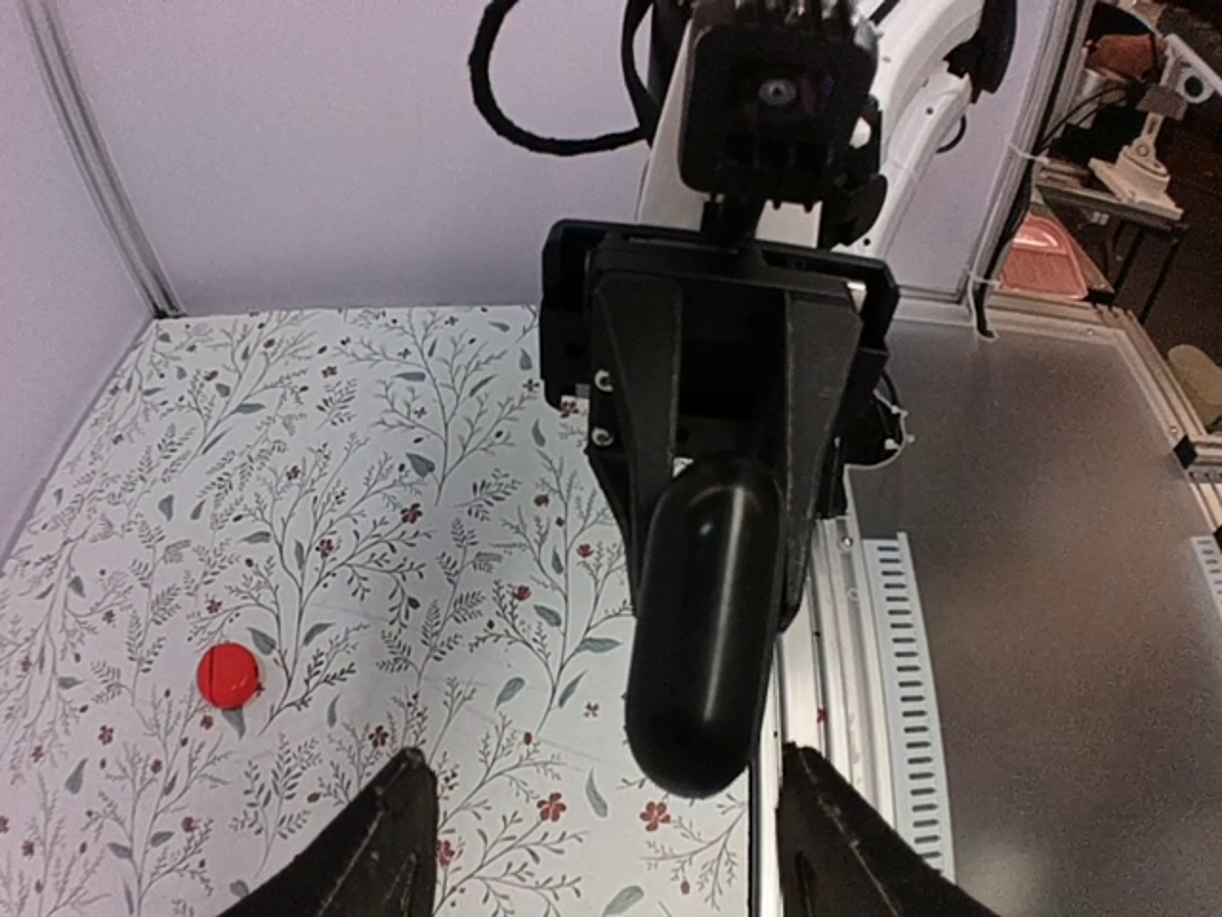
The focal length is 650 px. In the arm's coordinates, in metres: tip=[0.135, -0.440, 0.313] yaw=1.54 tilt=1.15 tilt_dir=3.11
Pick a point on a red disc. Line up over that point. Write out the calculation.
Red disc: pixel (226, 667)
Spot straight below the gripper: (605, 877)
Offset right in the image ≈ -0.270 m
Offset up in the image ≈ 0.116 m
Image right, in the arm's axes = (cos(yaw), sin(yaw)) = (cos(1.54), sin(1.54)) = (0.031, 1.000)
Image up, in the arm's axes = (-sin(yaw), cos(yaw)) = (-1.000, 0.031)
Move = offset right × image right + offset up × image up = -0.270 × (0.031, 1.000) + 0.116 × (-1.000, 0.031) = (-0.124, -0.266) m
Goal = tip + move = (0.135, -0.440) + (-0.124, -0.266) = (0.011, -0.706) m
Distance to move = √((-0.124)² + (-0.266)²) = 0.293 m
Already lined up (within 0.02 m)? 0.293 ≥ 0.02, so no
